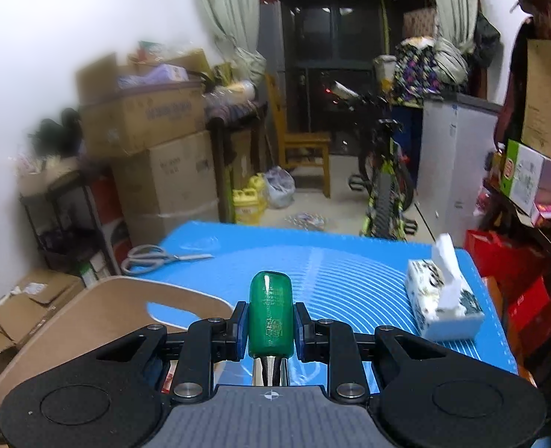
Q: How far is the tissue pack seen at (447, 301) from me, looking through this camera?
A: about 11.6 inches
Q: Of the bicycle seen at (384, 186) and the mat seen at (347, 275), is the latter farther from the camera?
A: no
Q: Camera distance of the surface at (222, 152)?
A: about 52.7 inches
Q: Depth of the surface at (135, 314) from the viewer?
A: about 12.0 inches
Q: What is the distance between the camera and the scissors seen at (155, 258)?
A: about 21.2 inches
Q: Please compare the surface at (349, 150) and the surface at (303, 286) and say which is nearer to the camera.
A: the surface at (303, 286)
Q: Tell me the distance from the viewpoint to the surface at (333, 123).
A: about 119.3 inches
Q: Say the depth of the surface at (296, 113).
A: about 109.6 inches
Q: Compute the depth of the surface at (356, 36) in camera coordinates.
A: about 97.0 inches
